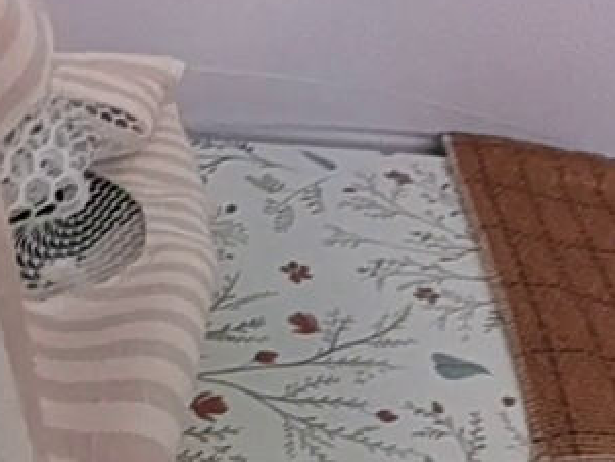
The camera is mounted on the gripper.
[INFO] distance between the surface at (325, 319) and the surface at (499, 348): 9.6 cm.
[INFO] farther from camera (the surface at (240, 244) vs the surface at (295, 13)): The surface at (295, 13).
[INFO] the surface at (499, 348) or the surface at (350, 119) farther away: The surface at (350, 119).
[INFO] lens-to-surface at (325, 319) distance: 34.5 cm.
